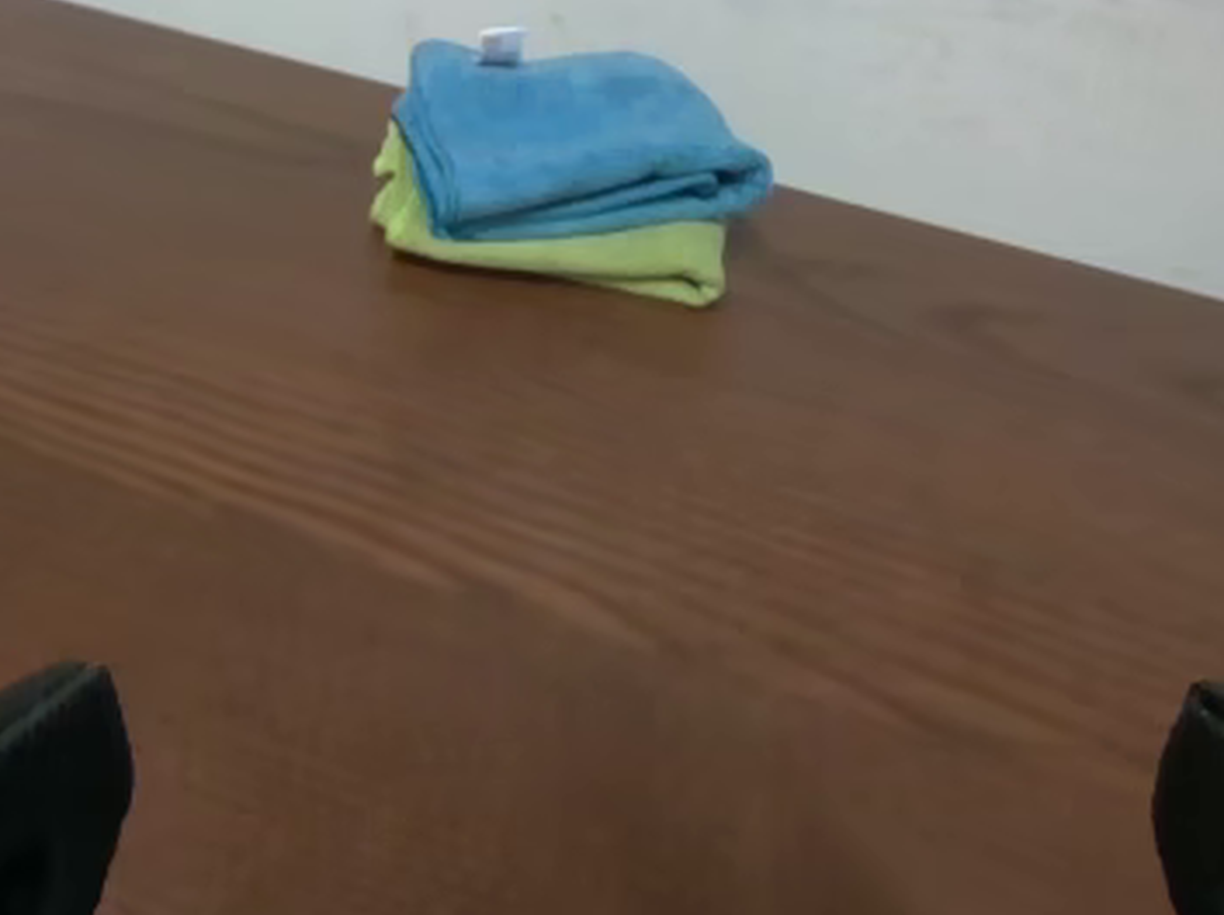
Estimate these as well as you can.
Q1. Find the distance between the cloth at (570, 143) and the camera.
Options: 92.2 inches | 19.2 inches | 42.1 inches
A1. 19.2 inches

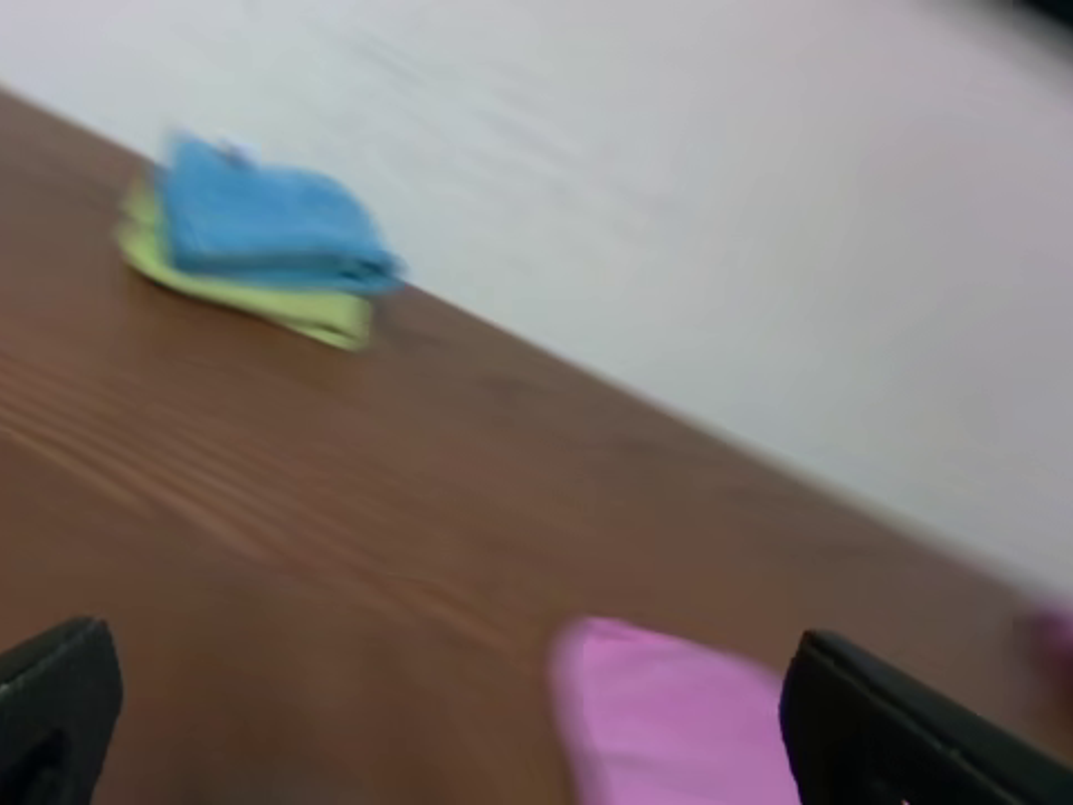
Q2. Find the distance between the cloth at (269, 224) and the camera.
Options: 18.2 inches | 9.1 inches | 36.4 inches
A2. 18.2 inches

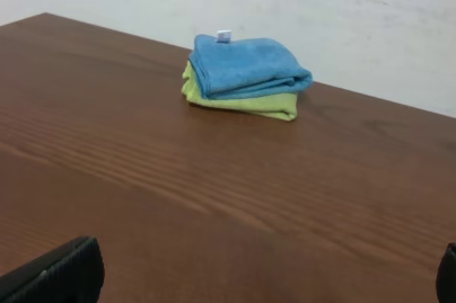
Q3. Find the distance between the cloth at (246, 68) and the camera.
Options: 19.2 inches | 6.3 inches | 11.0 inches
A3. 19.2 inches

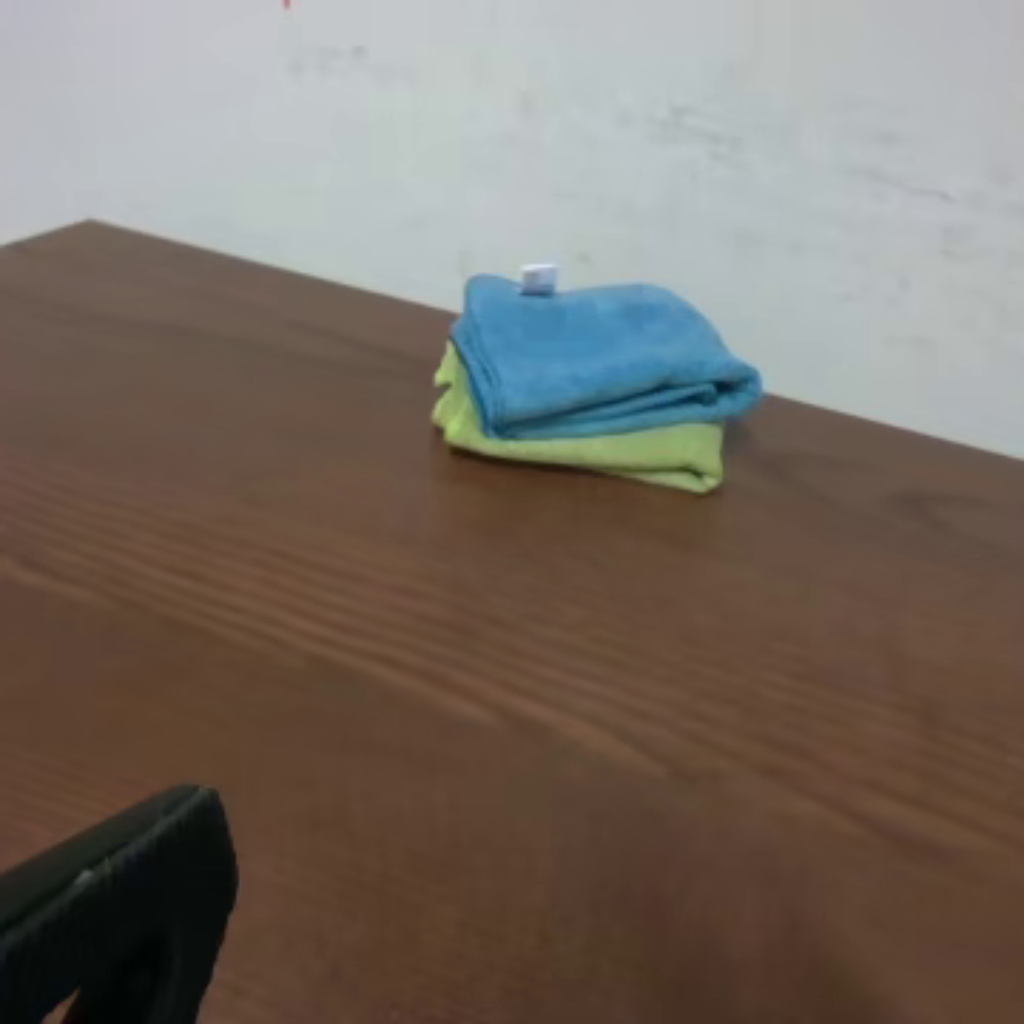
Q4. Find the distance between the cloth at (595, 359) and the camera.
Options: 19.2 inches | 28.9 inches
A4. 19.2 inches

